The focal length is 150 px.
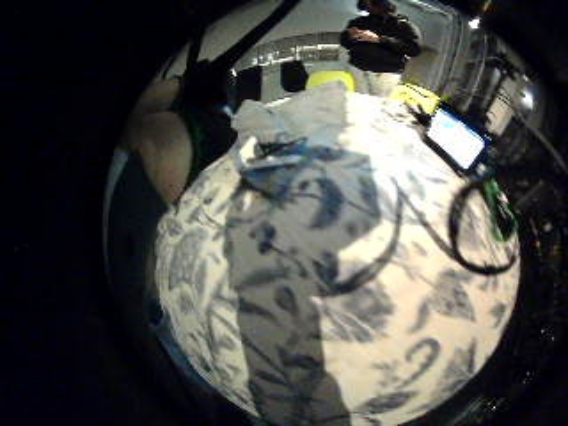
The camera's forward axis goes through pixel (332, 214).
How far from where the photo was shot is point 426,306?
102mm

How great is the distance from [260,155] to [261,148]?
16mm

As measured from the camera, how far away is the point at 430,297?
0.349 ft

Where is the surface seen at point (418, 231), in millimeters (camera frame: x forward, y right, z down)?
(143, 94, 19)

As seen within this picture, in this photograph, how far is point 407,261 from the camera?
12.8cm

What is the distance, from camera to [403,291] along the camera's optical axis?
4.44 inches

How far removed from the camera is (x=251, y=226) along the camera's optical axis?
5.80 inches

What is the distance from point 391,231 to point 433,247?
0.180 ft

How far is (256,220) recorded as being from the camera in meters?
0.15

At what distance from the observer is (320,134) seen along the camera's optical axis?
23.4cm

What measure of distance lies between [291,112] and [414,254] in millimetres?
297

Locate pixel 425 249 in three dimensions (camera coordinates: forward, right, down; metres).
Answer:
(0.133, 0.098, 0.037)

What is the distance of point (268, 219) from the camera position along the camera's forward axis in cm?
15.2

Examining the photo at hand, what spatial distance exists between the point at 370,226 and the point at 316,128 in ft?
0.69

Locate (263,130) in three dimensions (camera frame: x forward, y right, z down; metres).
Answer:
(0.187, -0.109, -0.133)

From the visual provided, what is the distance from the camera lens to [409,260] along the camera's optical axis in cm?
12.9

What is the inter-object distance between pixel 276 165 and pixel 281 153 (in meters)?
0.03
